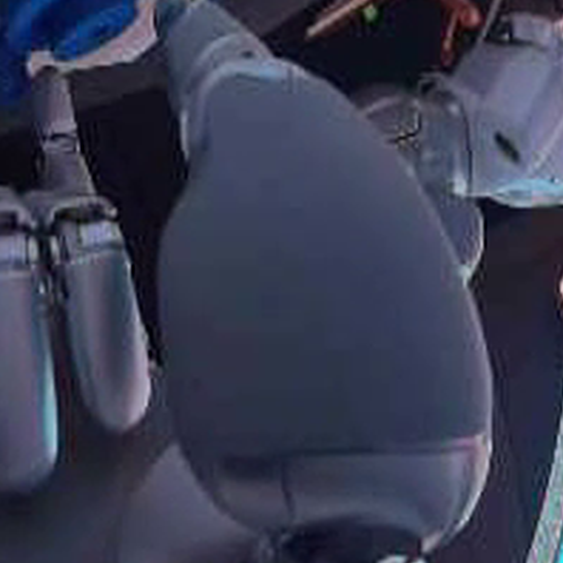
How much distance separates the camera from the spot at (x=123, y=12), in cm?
about 11.0 cm
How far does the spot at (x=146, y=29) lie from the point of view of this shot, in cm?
about 20.7 cm
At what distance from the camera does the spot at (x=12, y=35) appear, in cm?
about 9.1 cm
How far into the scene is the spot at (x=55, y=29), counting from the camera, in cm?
about 9.6 cm
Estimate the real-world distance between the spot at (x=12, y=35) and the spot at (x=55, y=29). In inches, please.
about 0.6 in
